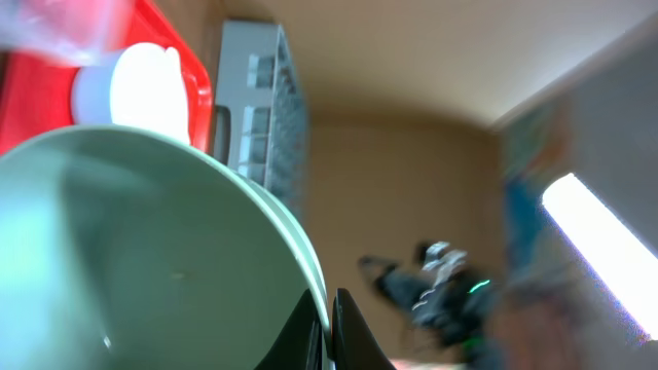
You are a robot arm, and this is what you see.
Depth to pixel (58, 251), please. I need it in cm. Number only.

12.2

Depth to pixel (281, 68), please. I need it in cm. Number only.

72.7

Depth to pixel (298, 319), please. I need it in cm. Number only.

7.3

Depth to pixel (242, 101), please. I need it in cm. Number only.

57.2

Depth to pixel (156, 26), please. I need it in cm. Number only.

37.4

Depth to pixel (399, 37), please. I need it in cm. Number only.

64.2

